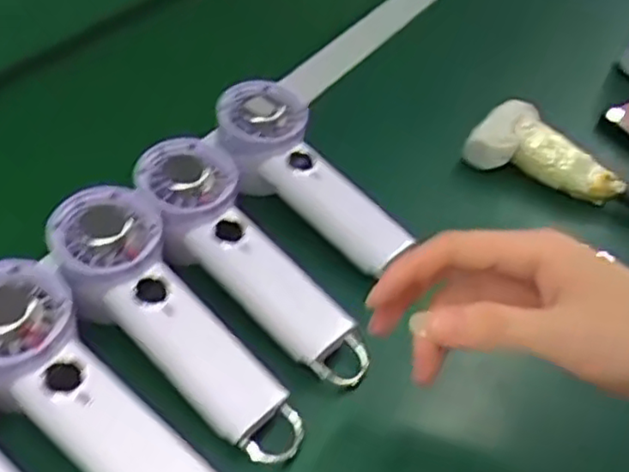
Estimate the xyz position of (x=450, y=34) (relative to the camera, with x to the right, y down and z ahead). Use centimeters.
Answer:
(16.0, -23.7, 79.9)

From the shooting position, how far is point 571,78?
2.824 feet

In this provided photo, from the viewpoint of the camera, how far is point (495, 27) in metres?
0.728

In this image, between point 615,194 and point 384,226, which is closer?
point 384,226

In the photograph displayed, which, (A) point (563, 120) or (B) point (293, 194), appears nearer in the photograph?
(B) point (293, 194)

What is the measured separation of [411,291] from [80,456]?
7.32 inches

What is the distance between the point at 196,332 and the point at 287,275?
2.73 inches

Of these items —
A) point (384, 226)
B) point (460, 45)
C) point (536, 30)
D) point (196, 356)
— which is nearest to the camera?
point (196, 356)

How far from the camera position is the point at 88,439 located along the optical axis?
13.45 inches

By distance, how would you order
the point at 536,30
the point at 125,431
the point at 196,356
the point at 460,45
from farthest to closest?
1. the point at 460,45
2. the point at 536,30
3. the point at 196,356
4. the point at 125,431

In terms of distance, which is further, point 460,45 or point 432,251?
point 460,45

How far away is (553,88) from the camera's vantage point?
89.3 centimetres

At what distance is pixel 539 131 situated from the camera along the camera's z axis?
53.2cm

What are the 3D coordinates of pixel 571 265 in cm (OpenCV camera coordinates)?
(11.3, 1.3, 29.8)

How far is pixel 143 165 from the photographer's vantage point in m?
0.437

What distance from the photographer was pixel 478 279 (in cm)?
32.0

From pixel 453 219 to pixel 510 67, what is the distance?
367mm

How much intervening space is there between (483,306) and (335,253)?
18.8 centimetres

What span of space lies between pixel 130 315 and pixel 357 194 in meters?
0.178

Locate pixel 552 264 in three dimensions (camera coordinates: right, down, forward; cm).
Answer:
(10.7, 1.3, 30.4)

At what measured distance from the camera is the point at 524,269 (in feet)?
1.017

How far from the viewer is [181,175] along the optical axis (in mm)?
430
